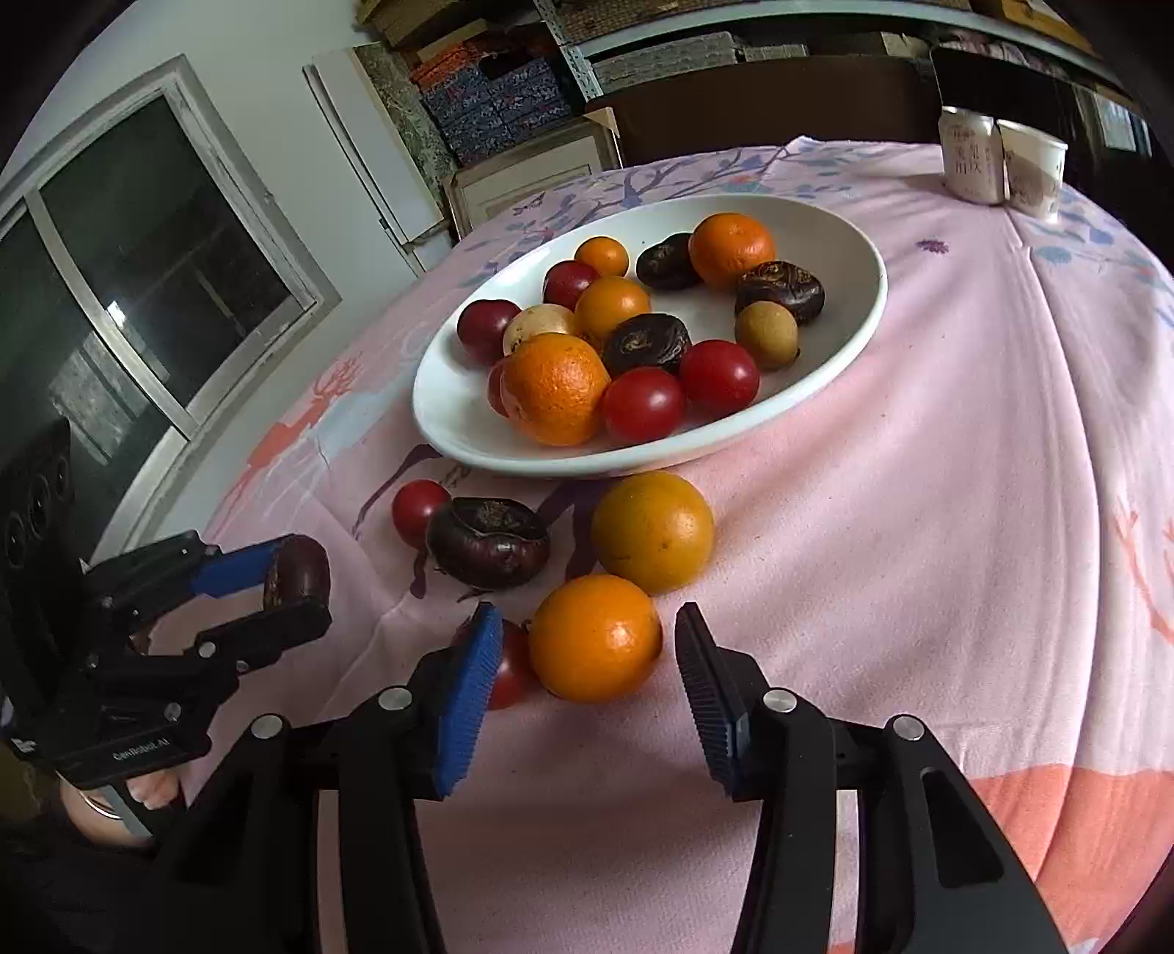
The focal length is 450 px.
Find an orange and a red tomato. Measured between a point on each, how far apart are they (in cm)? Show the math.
Orange: pixel (595, 635), depth ~ 10.8 cm
Red tomato: pixel (511, 672), depth ~ 12.7 cm
Gap in the image plane ~ 3.1 cm
Depth gap = 12.7 - 10.8 = 1.9 cm
Straight-line distance = sqrt(gap in the image plane**2 + depth gap**2) = sqrt(3.1**2 + 1.9**2) = 3.6 cm
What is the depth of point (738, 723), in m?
0.072
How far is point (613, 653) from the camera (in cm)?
10.7
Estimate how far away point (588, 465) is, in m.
0.142
